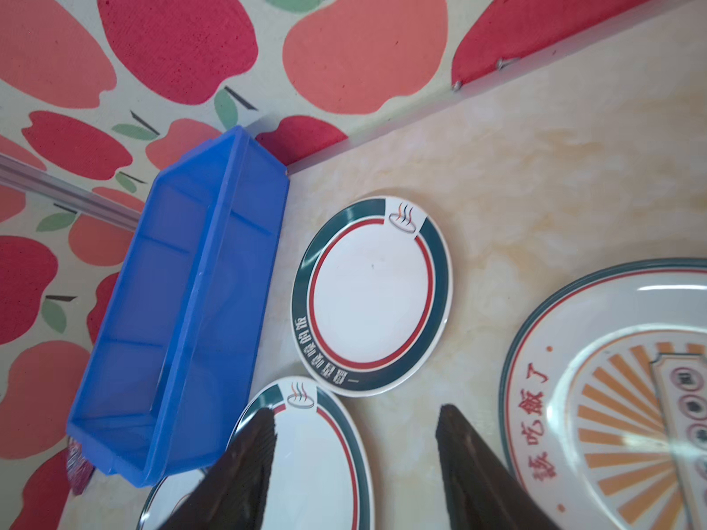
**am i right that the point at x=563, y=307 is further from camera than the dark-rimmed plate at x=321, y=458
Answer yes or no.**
No

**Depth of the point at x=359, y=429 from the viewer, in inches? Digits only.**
10.5

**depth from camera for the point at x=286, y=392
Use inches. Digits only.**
12.1

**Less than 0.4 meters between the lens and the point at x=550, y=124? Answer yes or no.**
Yes

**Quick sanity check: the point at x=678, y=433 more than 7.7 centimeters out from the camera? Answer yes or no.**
Yes

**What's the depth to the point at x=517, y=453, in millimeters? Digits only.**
186

